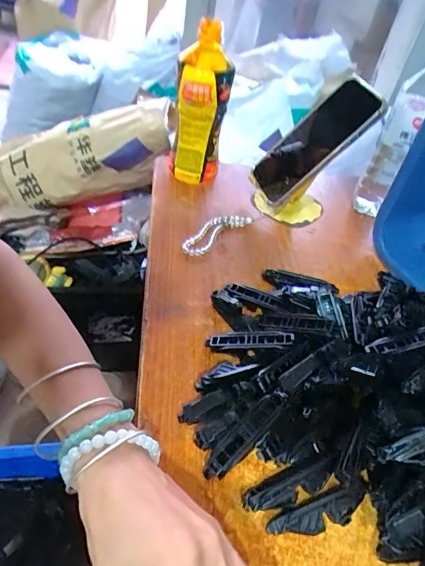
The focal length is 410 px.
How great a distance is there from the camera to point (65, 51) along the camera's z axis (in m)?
1.276

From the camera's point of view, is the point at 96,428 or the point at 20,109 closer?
the point at 96,428

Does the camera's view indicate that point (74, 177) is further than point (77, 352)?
Yes

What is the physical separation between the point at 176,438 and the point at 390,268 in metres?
0.332

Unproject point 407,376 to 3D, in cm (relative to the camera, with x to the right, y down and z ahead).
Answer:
(14.9, 7.1, 31.0)

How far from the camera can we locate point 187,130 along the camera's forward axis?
518mm

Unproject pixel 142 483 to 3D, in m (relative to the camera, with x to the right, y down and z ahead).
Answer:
(-0.040, 0.114, 0.231)

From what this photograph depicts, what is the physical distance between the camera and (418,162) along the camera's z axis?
46.4 centimetres

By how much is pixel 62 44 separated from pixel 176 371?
4.369 feet

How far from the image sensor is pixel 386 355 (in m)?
0.333

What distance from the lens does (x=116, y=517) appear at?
217mm

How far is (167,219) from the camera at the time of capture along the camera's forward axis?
0.509 meters

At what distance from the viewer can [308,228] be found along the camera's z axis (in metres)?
0.534

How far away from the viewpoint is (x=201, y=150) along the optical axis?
534 millimetres

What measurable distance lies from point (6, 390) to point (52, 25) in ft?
3.977

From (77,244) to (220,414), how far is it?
1.953 ft

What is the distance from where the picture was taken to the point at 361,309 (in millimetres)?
389

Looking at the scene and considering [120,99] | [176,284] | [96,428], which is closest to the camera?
[96,428]

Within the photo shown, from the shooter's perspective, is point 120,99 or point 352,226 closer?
point 352,226

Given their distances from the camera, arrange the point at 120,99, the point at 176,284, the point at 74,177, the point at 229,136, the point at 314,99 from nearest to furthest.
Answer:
the point at 176,284 → the point at 74,177 → the point at 229,136 → the point at 314,99 → the point at 120,99

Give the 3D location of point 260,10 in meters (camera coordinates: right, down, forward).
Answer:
(0.245, -1.403, 2.090)

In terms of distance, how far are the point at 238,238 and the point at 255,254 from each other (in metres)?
0.034
